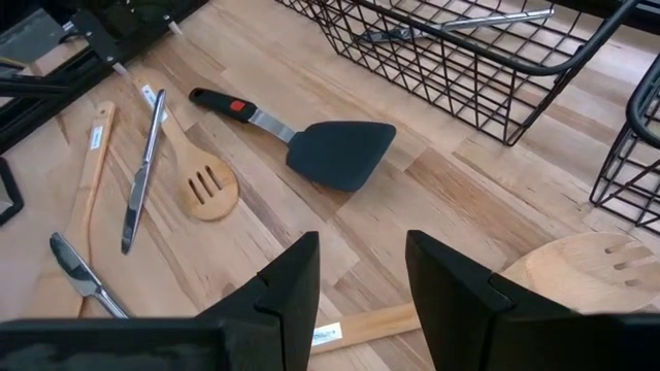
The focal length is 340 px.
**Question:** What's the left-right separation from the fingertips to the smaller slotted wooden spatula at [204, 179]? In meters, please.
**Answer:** 0.16 meters left.

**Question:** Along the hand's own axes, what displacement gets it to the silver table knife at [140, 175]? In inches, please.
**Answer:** 10 inches left; 3 inches down; 11 inches forward.

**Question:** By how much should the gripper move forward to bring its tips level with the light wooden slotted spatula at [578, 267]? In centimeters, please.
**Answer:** 11 centimeters.

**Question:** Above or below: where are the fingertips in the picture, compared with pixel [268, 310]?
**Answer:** Above.

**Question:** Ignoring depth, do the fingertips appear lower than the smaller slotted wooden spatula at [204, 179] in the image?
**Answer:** Yes.

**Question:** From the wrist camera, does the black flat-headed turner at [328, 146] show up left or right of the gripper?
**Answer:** Left.

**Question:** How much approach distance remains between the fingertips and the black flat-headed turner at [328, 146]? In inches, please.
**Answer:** 9 inches.

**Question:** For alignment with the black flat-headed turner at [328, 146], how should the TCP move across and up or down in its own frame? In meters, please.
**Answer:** 0.02 meters left; 0.03 meters down.

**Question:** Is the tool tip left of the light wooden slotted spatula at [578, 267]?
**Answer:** Yes.

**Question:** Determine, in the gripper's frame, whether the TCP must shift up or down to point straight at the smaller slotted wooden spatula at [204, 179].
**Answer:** Down.

